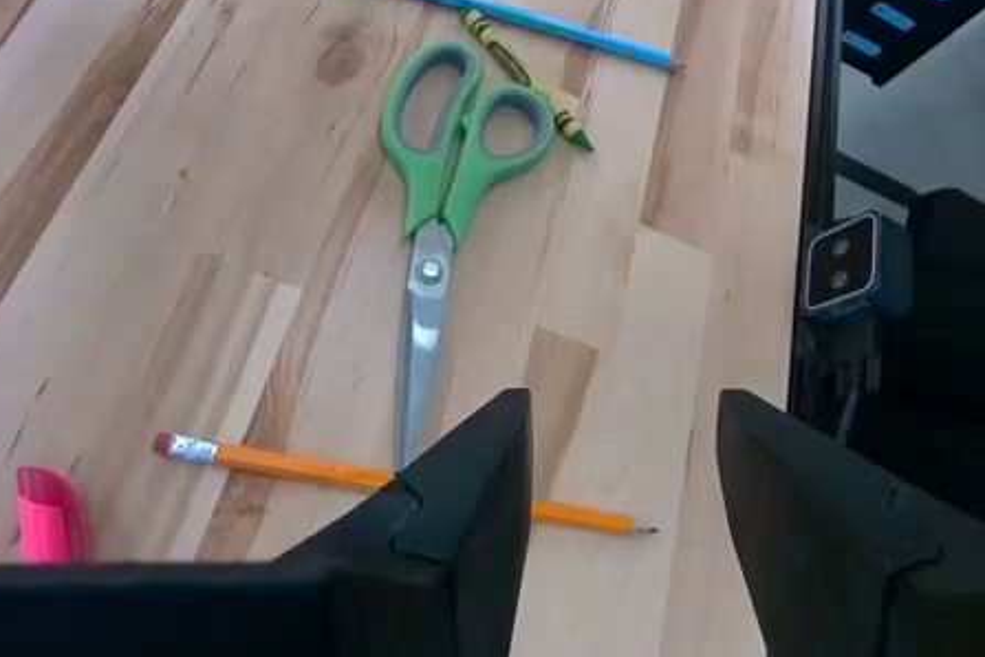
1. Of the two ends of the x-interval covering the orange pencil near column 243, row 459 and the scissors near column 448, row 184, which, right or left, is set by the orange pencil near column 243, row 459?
left
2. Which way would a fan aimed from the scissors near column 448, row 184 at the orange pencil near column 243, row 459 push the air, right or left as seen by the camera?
left
